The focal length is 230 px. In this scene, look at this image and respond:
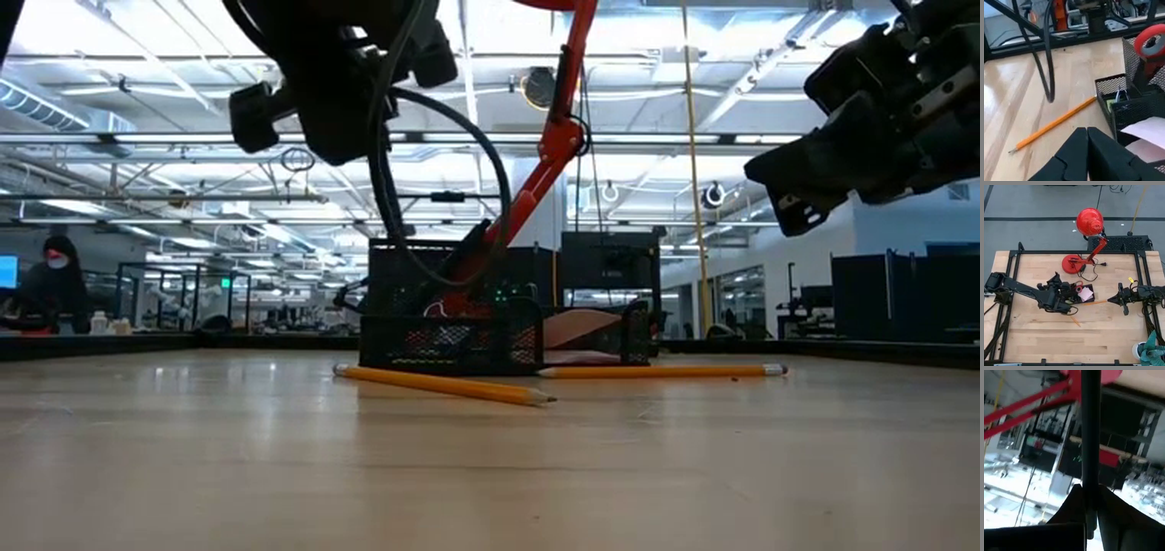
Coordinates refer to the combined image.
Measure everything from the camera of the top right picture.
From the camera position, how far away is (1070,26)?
2.321 metres

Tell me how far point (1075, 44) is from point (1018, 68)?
0.609 ft

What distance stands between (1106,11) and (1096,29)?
5.9cm

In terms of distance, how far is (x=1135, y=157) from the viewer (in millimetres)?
74

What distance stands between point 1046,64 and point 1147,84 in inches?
13.03

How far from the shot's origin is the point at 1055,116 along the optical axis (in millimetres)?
375

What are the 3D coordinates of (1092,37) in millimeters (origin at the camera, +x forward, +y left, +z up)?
(670, -50, 150)

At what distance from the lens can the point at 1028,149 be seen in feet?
1.034

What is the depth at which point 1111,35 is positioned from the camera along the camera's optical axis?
667 millimetres

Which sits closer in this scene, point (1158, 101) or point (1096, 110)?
point (1158, 101)

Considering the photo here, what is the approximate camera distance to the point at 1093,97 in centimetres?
39.9

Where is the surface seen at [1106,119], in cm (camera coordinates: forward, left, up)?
(34.5, -4.6, -4.2)

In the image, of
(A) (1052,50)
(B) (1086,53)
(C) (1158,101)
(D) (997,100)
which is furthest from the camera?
(A) (1052,50)

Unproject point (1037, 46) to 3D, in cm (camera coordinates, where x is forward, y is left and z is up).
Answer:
(68.7, 11.1, 13.1)

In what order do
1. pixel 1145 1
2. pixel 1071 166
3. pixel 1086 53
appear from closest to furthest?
pixel 1071 166
pixel 1086 53
pixel 1145 1

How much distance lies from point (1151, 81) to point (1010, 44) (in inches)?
21.08

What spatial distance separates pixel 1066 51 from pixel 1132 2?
5.421 feet

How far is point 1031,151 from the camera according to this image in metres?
0.311

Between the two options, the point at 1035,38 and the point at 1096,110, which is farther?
the point at 1035,38

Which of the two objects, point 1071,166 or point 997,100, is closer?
point 1071,166

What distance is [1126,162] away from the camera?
0.069 meters

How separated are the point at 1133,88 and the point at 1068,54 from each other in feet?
1.049

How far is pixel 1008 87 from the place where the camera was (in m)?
0.508
